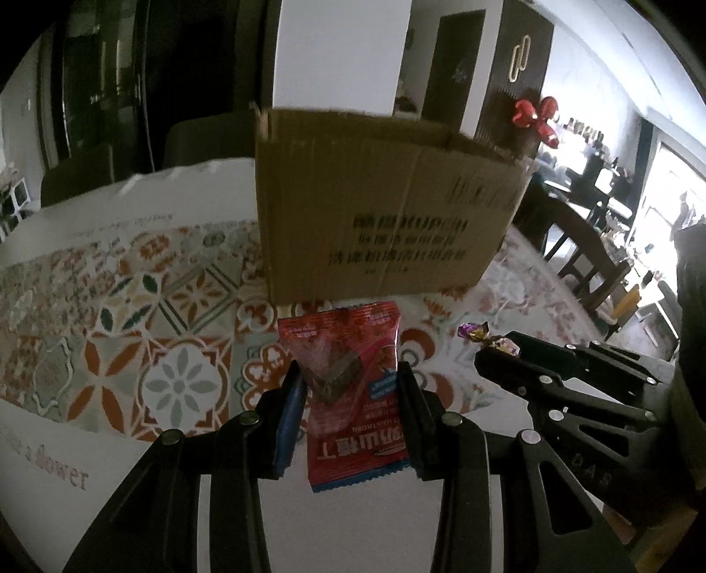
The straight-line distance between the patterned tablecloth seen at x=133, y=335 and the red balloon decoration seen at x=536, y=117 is 297.4 centimeters.
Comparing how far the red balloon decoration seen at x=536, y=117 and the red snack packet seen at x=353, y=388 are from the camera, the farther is the red balloon decoration.
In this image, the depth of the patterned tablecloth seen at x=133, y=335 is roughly 19.5 centimeters.
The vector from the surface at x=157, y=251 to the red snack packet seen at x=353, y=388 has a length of 31.8 centimeters.
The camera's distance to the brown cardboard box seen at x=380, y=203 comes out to 18.1 centimeters.
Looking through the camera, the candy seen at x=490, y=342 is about 14.5 centimeters away.
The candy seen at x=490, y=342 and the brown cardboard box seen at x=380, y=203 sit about 11.8 centimeters from each other.
